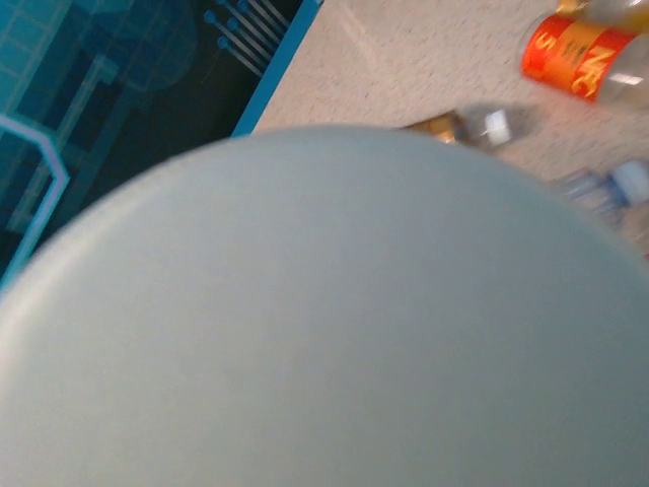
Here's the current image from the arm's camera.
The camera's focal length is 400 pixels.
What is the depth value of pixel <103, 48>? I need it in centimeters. 58.8
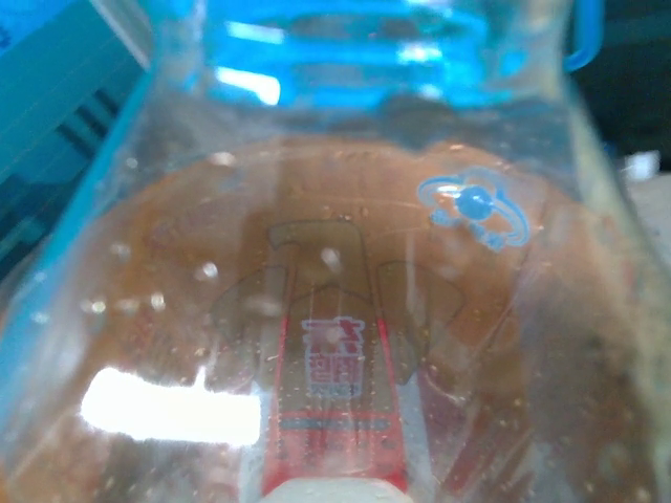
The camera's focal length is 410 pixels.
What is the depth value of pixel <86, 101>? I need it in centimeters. 66.6
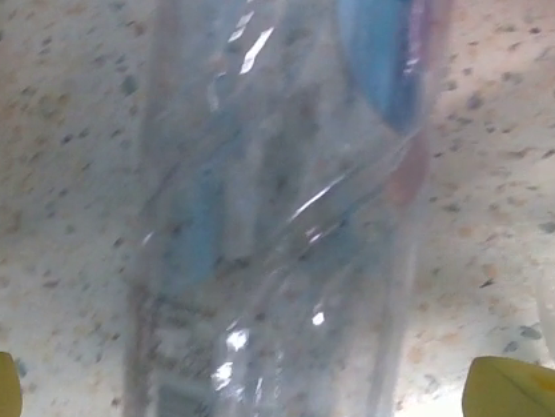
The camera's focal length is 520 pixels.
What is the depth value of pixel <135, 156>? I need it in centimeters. 13.3
